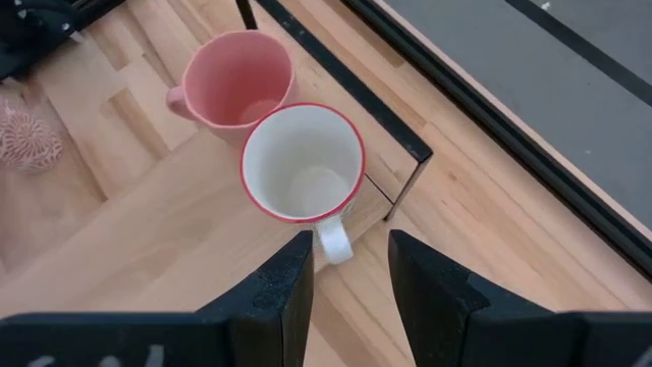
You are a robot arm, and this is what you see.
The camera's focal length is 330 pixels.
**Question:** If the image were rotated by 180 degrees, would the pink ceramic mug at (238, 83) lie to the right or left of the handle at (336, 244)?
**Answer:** right

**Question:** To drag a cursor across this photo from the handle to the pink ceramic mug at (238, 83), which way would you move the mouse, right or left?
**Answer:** left

